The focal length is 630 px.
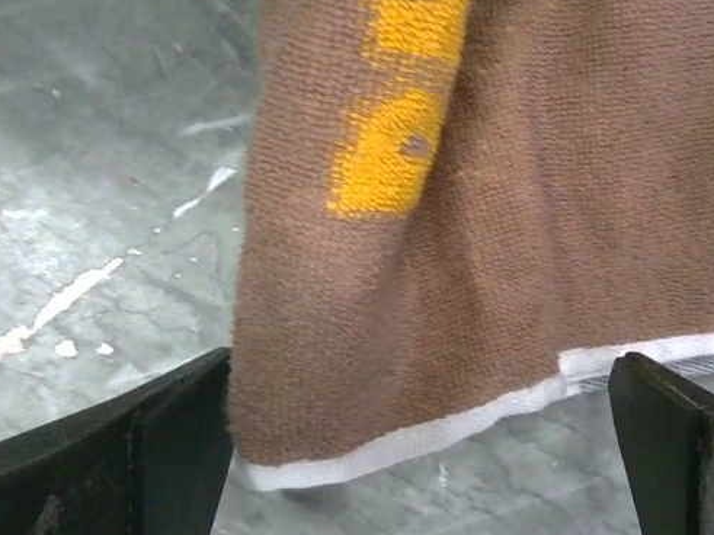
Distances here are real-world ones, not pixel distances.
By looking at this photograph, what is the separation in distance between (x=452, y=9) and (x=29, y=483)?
0.09 meters

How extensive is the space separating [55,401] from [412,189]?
107 millimetres

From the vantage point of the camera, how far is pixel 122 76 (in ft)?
0.50

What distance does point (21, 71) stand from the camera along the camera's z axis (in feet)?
0.50

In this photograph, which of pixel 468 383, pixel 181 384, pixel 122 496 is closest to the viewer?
pixel 122 496

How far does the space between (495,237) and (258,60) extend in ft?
0.22

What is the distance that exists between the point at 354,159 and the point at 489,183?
0.148 feet

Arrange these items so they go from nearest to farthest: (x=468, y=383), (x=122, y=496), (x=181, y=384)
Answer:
(x=122, y=496) < (x=181, y=384) < (x=468, y=383)

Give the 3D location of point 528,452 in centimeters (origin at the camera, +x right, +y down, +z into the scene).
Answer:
(4.7, 5.0, 16.5)

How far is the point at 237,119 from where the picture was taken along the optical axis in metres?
0.15

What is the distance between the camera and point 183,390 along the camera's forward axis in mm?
121

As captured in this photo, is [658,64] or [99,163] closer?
[658,64]

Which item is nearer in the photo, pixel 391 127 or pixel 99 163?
pixel 391 127

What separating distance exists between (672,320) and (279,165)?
0.333ft

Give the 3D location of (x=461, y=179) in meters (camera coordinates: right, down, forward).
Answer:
(0.024, -0.020, 0.140)

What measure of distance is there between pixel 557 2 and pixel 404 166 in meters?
0.06

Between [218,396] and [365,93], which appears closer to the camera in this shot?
[365,93]

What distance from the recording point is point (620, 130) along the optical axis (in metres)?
0.14

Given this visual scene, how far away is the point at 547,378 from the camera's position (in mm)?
151

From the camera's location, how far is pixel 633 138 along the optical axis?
13.7cm

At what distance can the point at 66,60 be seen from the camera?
15.2cm

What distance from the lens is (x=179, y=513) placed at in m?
0.12

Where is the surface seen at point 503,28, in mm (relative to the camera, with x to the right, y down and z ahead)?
(32, -52, 136)
